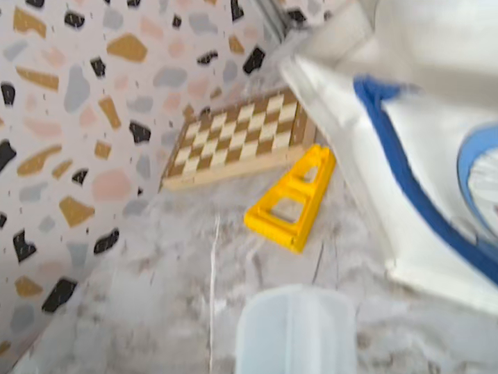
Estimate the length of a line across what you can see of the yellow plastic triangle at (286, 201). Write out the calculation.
Real size ≈ 11.3 cm
Edge pixels: (271, 240), (305, 153)
Size in pixels = √((305 - 271)² + (240 - 153)²) = 93 px
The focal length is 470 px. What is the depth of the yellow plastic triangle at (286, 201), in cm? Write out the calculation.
Distance = focal length × real size / size in pixels = 470 × 11.3 / 93 = 57.1 cm
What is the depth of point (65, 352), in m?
0.608
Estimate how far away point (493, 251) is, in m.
0.323
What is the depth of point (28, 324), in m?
0.721
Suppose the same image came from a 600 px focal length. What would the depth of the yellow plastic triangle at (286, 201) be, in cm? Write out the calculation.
Distance = focal length × real size / size in pixels = 600 × 11.3 / 93 = 72.9 cm
